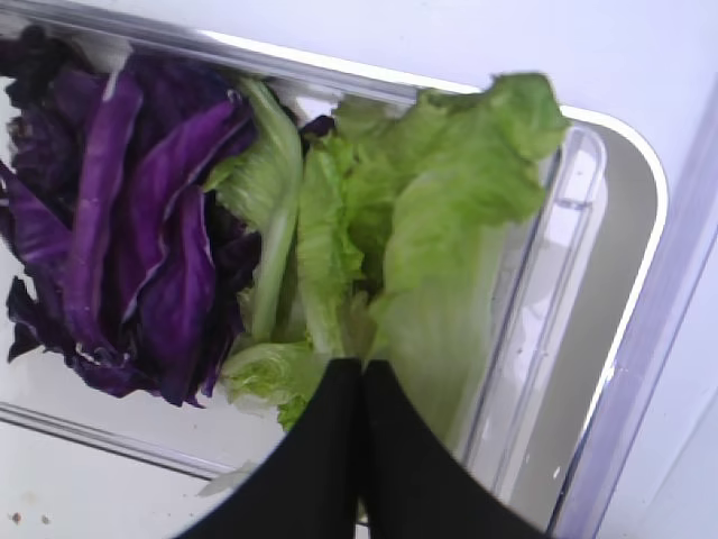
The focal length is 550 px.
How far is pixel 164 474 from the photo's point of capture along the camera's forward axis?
0.246 metres

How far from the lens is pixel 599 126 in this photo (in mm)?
171

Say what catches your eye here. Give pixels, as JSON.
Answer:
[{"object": "leaf", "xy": [449, 225]}]

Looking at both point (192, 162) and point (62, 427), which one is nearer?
point (192, 162)

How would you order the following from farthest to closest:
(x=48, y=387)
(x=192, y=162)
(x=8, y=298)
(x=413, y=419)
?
(x=48, y=387) > (x=8, y=298) > (x=192, y=162) > (x=413, y=419)

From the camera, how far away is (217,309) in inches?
7.42

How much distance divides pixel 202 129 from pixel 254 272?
0.049 meters

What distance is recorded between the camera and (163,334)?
0.191m

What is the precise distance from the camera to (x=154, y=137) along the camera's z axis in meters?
0.182

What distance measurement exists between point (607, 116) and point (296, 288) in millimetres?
120

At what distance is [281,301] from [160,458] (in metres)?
0.110

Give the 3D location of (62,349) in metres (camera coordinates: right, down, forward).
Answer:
(-0.114, 0.037, 0.210)

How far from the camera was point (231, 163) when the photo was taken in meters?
0.179

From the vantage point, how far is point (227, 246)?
0.604ft

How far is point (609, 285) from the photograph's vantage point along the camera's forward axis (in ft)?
0.654

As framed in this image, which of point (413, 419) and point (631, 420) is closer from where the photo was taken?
point (413, 419)

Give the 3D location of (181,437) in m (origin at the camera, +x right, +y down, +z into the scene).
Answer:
(-0.079, 0.080, 0.240)

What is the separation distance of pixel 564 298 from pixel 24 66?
0.660 ft
